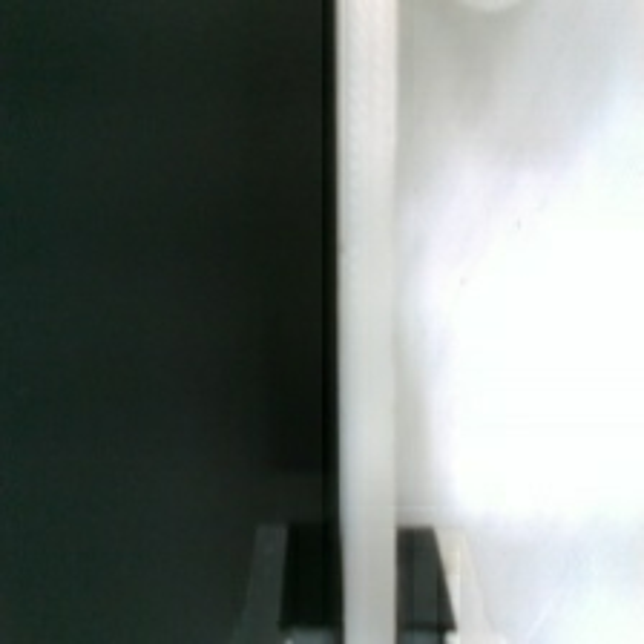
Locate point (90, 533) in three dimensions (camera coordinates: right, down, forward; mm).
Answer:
(-51, 26, 99)

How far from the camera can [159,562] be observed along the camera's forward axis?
0.099 meters

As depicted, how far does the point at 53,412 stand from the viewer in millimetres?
97

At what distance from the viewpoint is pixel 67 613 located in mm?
101

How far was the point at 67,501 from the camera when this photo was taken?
98 mm

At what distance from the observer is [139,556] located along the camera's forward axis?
0.326 feet

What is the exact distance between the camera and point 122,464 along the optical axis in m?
0.097

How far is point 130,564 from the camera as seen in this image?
9.9 centimetres

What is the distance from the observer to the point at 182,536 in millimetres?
99

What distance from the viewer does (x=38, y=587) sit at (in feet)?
0.329
